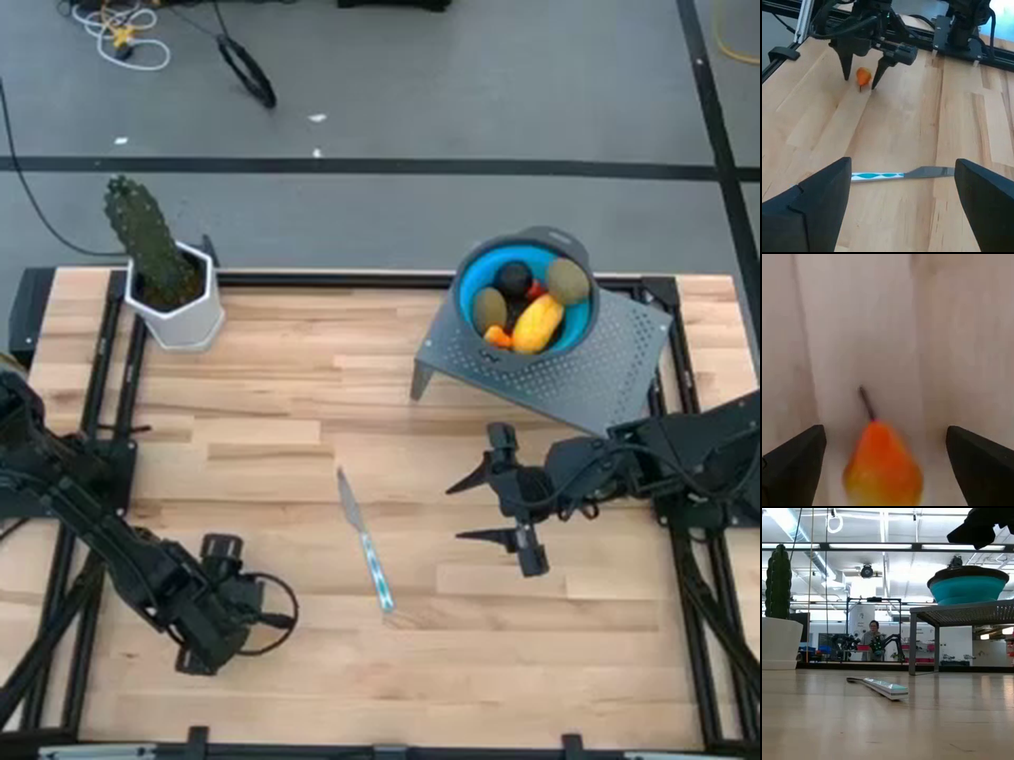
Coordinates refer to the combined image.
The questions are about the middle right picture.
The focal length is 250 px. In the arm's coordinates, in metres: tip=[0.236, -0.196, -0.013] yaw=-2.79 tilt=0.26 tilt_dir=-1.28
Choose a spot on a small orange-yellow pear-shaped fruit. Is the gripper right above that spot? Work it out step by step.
Small orange-yellow pear-shaped fruit: pixel (881, 475)
Spot straight below the gripper: (887, 440)
Gap right in the picture: about -0.003 m
Gap up in the picture: about -0.009 m
Picture right, in the arm's axes = (cos(yaw), sin(yaw)) = (cos(-2.79), sin(-2.79)) = (-0.939, -0.344)
Picture up, in the arm's axes = (-sin(yaw), cos(yaw)) = (0.344, -0.939)
Move = gap right * picture right + gap up * picture up = -0.003 * (-0.939, -0.344) + (-0.009) * (0.344, -0.939) = (0.000, 0.009) m
Goal = tip + move = (0.236, -0.196) + (0.000, 0.009) = (0.236, -0.187) m
Length of the move = sqrt(0.000^2 + 0.009^2) = 0.009 m
Lined up (within 0.02 m)? 0.009 < 0.02, so yes
